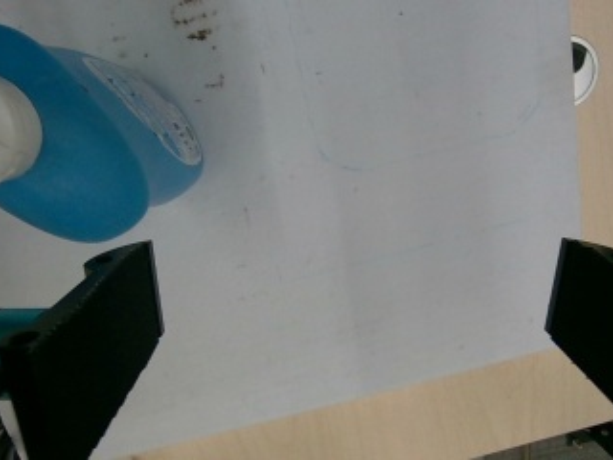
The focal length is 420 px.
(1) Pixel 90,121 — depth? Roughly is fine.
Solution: Somewhere near 6 in.
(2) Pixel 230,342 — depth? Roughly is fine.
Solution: Somewhere near 13 in.
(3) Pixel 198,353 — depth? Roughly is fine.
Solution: Somewhere near 13 in.
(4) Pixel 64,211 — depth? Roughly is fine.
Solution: Somewhere near 6 in.
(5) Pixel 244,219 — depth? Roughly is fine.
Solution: Somewhere near 13 in.
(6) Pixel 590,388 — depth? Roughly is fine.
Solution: Somewhere near 16 in.
